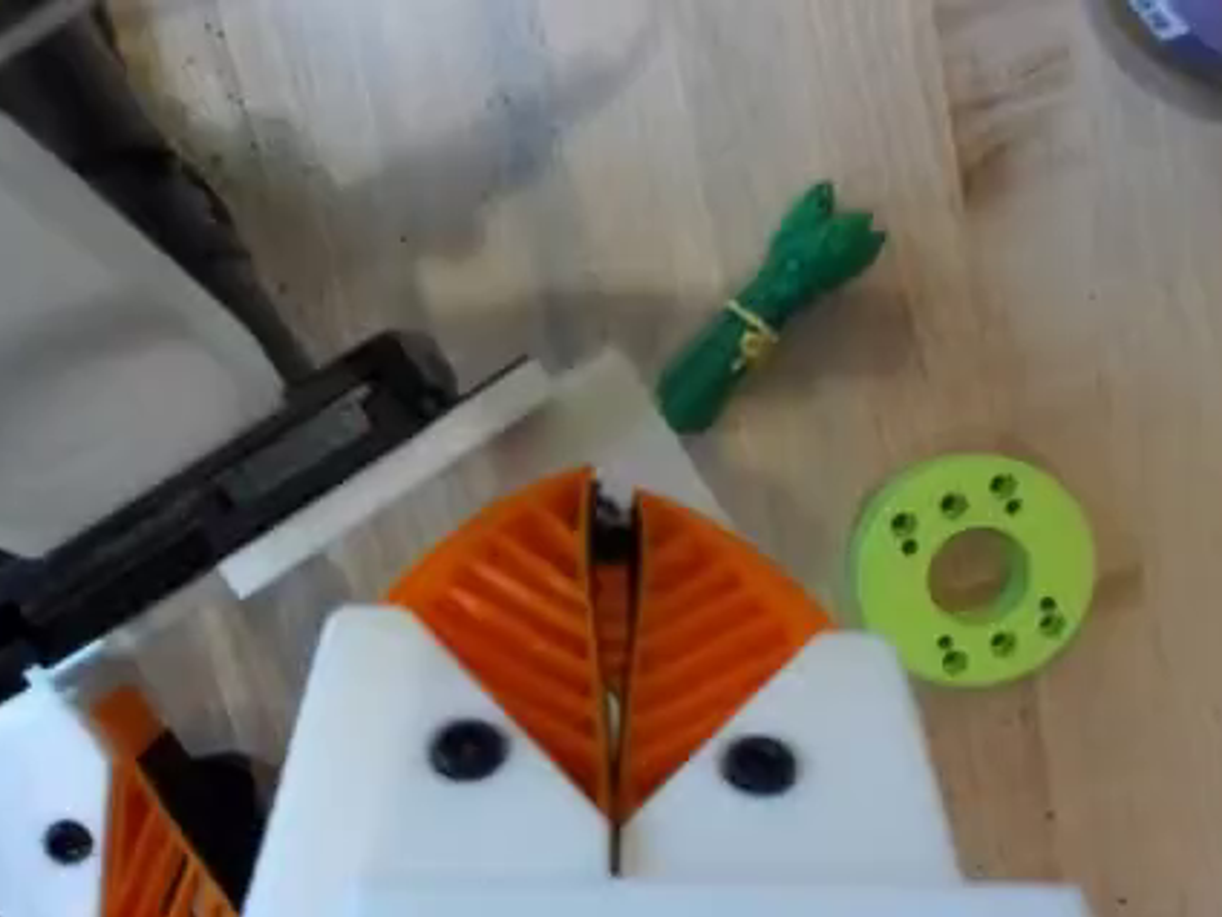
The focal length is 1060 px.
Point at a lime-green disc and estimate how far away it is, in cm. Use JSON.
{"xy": [981, 647], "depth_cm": 39.7}
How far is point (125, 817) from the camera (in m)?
0.225
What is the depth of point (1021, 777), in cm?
42.7
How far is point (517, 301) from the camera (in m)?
0.395
